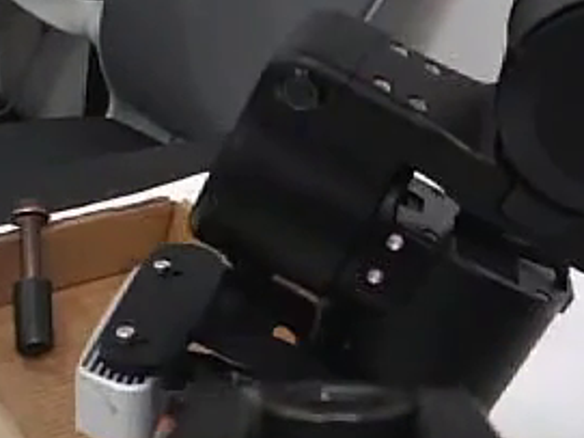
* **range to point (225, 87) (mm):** 1124
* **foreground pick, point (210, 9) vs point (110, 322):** point (110, 322)
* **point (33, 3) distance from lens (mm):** 1338
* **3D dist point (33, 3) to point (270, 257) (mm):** 1111
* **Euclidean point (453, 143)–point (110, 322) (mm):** 110
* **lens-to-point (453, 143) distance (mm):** 290
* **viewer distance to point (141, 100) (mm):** 1286
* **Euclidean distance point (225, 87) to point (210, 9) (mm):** 88
